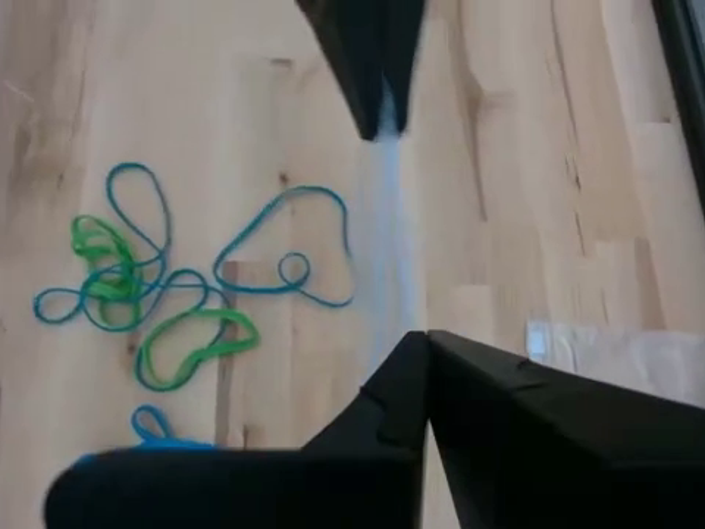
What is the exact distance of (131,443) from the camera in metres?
0.273

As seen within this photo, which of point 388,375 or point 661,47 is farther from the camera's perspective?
point 661,47

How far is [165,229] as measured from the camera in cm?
31.0

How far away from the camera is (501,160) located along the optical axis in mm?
348

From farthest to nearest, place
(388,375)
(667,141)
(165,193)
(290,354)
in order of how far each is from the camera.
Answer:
(667,141) > (165,193) > (290,354) > (388,375)

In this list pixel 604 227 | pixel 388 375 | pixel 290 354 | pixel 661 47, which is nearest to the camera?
pixel 388 375

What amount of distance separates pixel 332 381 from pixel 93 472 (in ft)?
0.868

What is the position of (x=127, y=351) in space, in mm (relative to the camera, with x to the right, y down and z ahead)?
(-133, 52, 287)

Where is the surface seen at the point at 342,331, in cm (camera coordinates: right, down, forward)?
(-0.6, 4.2, 30.2)

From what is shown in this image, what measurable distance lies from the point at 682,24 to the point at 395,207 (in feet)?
0.995

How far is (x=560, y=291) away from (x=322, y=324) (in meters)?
0.166

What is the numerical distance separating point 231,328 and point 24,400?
0.388ft

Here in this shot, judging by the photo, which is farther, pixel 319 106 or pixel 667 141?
pixel 667 141

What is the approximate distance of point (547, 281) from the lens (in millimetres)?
325

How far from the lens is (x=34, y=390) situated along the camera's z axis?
0.908 ft

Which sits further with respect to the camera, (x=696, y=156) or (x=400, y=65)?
(x=696, y=156)

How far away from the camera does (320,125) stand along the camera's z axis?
34.2cm

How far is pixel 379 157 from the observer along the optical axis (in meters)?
0.339

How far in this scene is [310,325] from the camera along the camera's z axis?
11.85 inches

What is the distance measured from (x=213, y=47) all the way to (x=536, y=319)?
30.1 centimetres

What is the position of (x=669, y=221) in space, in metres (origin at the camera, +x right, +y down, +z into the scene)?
(0.242, -0.033, 0.349)

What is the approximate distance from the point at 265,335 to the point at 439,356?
22.2 cm

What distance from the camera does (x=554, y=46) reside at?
38.5 cm
